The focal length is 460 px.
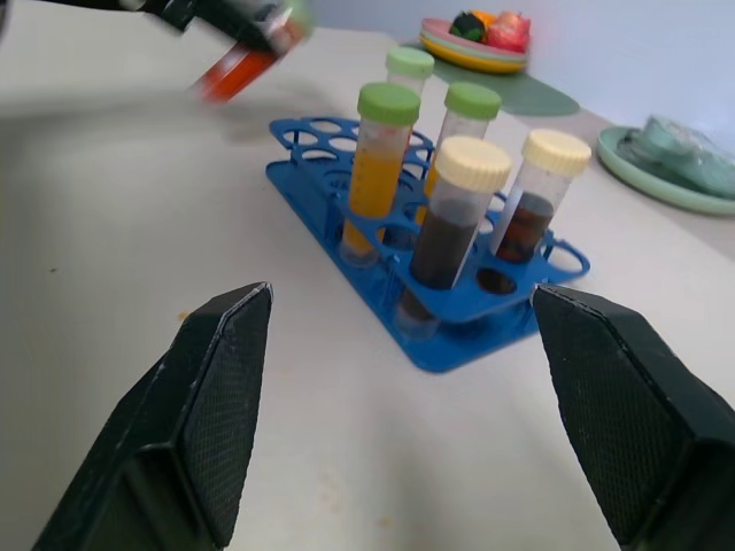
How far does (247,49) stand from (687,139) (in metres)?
0.437

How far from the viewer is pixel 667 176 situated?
1.631 feet

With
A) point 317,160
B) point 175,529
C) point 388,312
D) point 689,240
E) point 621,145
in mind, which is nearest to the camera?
point 175,529

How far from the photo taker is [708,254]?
434 mm

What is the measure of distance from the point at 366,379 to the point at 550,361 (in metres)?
0.160

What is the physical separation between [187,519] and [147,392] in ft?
0.062

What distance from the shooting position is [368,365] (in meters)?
0.253

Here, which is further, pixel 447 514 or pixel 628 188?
pixel 628 188

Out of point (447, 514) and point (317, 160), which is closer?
point (447, 514)

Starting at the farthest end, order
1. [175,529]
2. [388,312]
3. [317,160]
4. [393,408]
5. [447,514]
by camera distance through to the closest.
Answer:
[317,160]
[388,312]
[393,408]
[447,514]
[175,529]

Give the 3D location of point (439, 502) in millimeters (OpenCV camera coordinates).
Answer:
(33, 100, 199)

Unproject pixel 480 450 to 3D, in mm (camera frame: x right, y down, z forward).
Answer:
(57, 87, 223)

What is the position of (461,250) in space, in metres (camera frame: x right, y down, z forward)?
(0.049, -0.012, 0.231)

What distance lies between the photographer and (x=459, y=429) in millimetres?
231

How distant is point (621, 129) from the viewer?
612 mm

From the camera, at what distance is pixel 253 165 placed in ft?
1.283

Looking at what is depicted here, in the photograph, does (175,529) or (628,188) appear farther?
(628,188)

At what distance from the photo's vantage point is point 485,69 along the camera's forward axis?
2.484 ft

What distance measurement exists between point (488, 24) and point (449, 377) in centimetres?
76.8

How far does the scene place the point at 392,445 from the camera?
217 millimetres

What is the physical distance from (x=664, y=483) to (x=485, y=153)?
0.562 feet

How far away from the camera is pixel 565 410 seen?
0.086m
